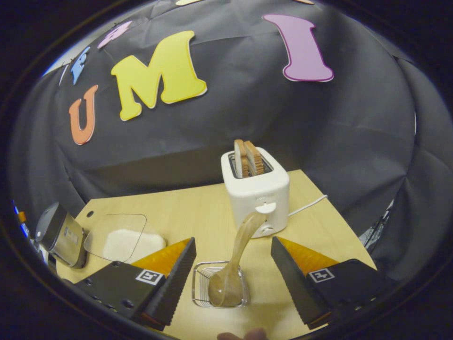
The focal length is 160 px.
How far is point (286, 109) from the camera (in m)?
0.36
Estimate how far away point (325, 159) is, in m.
0.45
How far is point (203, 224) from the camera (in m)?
0.41
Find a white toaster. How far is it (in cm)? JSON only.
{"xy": [258, 192], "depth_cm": 25.3}
